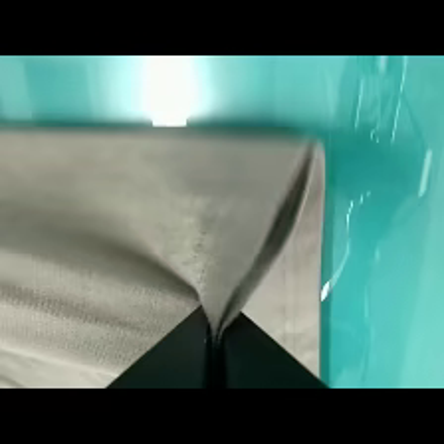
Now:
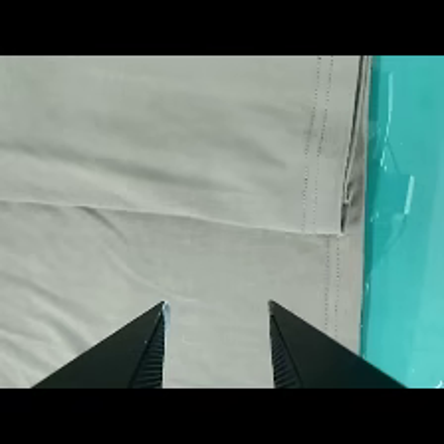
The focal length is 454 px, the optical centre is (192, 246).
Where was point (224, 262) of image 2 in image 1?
hidden
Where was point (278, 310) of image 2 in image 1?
on the gripper
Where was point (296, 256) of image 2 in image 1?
hidden
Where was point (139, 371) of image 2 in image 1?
on the gripper
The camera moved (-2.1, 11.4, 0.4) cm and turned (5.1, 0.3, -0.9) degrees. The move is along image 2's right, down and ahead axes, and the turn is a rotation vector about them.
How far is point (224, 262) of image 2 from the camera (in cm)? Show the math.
Same point in image 1: hidden, so can't triangulate
Depth by eye ≈ 32.6 cm
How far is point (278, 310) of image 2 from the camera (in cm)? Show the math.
Same point in image 1: it moves with the camera, so can't triangulate
Depth by eye ≈ 15.5 cm
